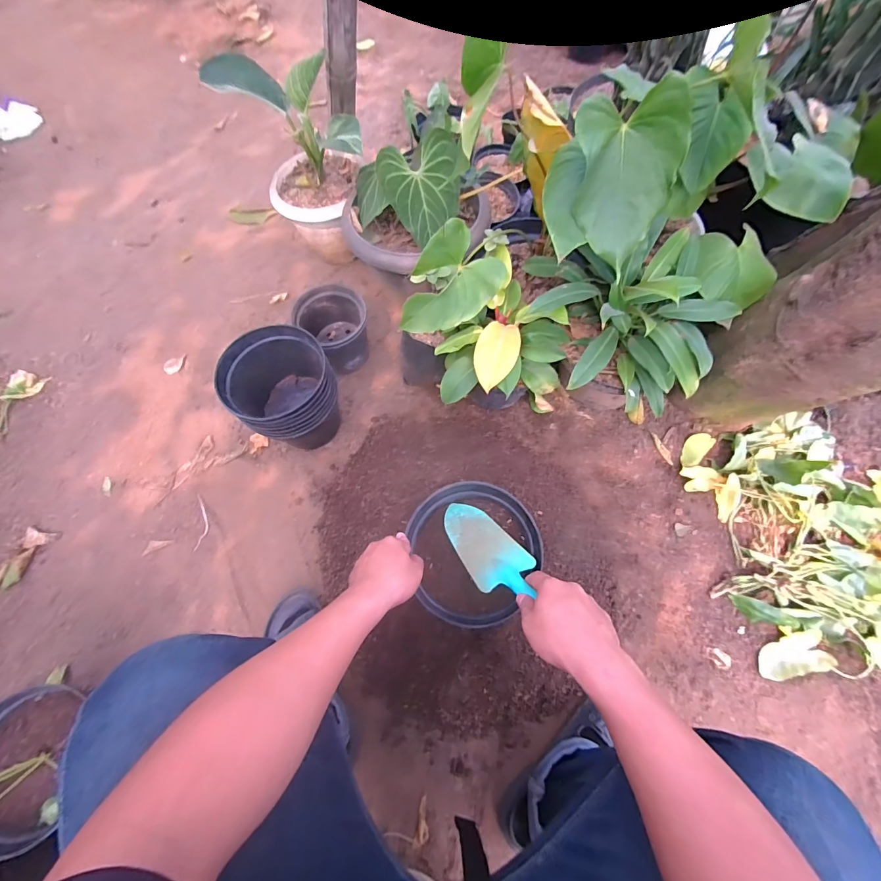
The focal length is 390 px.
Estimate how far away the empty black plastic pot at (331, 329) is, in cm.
81.0
